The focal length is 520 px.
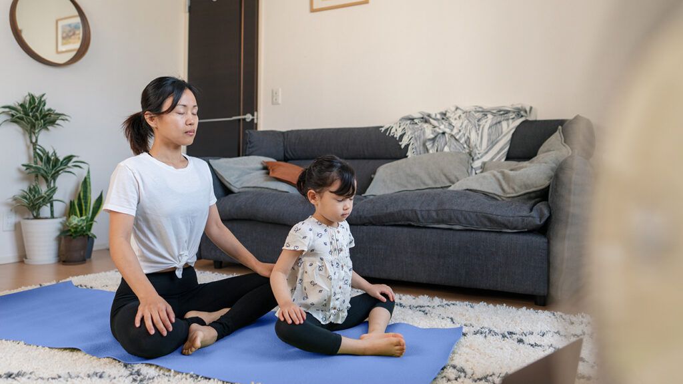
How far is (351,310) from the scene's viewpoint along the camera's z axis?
1565 mm

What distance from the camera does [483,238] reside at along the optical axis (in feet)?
6.87

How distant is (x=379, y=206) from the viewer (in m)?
2.37

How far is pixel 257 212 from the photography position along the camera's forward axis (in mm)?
2648

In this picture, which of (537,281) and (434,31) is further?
(434,31)

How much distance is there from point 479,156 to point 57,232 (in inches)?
99.4

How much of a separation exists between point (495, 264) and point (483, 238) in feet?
0.37

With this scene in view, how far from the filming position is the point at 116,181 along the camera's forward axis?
140cm

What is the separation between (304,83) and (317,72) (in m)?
0.14

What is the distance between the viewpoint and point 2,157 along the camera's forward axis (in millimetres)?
3115

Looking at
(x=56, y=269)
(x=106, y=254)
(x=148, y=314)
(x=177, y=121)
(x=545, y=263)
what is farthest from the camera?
(x=106, y=254)

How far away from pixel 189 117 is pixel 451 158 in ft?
5.32

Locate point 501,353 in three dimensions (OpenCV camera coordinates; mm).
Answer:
(417, 422, 1368)

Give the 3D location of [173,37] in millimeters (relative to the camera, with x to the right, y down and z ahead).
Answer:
(-1407, -1288, 4375)

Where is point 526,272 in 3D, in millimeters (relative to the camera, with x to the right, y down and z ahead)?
(708, 309, 2004)

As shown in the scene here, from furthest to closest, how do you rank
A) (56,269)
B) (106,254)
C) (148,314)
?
(106,254), (56,269), (148,314)

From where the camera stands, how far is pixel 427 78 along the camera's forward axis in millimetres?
3391

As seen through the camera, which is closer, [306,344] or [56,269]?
[306,344]

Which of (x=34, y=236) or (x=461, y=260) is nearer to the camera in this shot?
(x=461, y=260)

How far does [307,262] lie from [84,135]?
2772 millimetres

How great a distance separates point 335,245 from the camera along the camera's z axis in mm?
1494

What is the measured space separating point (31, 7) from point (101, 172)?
1138 millimetres

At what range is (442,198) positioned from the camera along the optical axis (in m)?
2.25
